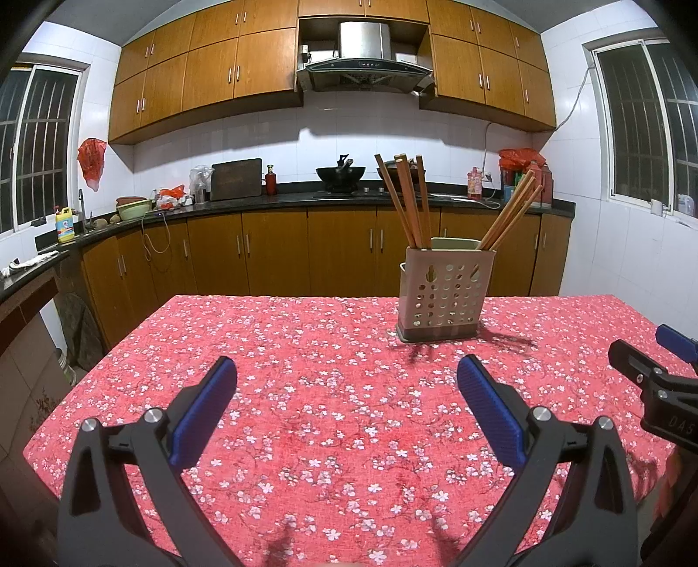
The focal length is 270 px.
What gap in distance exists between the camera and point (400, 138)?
1802mm

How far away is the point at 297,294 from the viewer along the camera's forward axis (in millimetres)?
1609

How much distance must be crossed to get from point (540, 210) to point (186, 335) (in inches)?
79.78

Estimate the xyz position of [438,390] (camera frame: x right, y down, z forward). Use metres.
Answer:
(0.108, 0.126, 0.290)

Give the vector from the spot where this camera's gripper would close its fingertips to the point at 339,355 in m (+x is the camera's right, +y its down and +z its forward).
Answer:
(-0.011, 0.063, 0.232)

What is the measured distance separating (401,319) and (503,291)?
161.8 centimetres

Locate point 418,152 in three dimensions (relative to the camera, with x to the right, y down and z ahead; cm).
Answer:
(54.2, -101.8, 184.5)

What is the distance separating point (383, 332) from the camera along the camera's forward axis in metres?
0.417

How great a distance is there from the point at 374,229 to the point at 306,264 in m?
0.441

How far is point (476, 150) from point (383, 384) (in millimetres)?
2213

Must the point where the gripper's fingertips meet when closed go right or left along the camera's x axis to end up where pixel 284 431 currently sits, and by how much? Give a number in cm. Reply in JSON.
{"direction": "left", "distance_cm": 6.3}

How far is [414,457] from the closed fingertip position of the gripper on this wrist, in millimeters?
158

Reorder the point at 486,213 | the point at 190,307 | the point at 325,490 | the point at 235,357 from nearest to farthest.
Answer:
1. the point at 325,490
2. the point at 235,357
3. the point at 190,307
4. the point at 486,213

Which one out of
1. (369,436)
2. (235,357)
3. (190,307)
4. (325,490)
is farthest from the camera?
(190,307)

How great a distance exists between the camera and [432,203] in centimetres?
143.1

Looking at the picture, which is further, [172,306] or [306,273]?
[306,273]

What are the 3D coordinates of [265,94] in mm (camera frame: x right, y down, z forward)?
(-532, -1222, 1344)

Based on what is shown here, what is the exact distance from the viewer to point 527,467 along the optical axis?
0.044 m

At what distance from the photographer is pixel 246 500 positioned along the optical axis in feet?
0.515

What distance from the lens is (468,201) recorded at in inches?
56.84

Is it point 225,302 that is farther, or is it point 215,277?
point 215,277

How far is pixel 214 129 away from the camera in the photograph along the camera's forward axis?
169.5 cm

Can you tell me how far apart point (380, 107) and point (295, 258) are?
1.326m

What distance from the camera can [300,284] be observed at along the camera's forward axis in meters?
1.584

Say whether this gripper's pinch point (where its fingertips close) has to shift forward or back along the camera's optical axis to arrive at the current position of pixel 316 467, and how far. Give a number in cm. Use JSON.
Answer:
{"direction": "forward", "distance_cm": 6.7}

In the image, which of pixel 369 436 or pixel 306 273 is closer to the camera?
pixel 369 436

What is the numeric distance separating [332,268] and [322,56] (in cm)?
167.2
